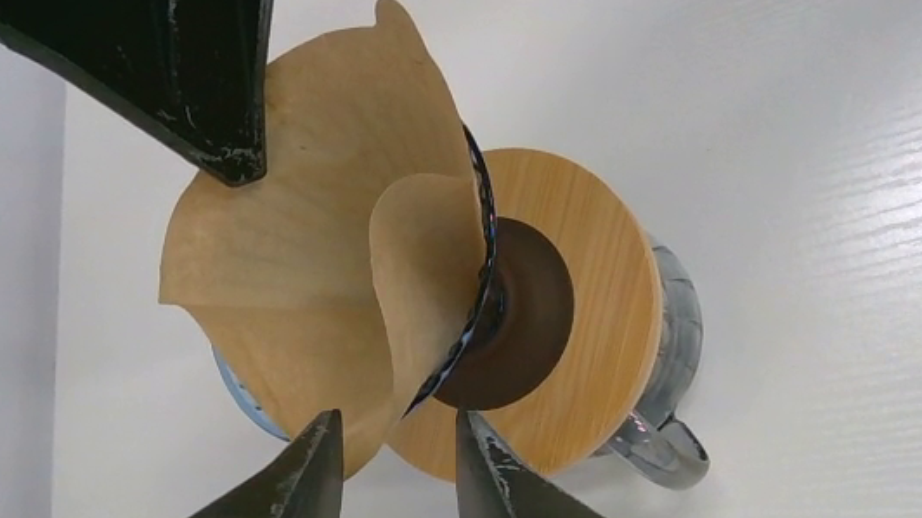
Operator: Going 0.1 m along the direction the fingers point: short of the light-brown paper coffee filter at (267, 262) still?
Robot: nope
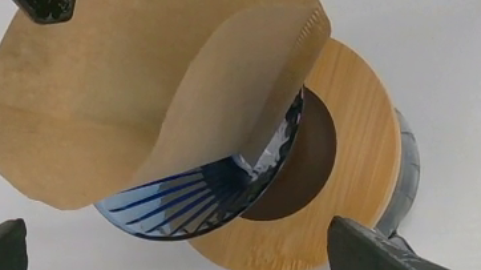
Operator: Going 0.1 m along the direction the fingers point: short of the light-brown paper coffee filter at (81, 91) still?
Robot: nope
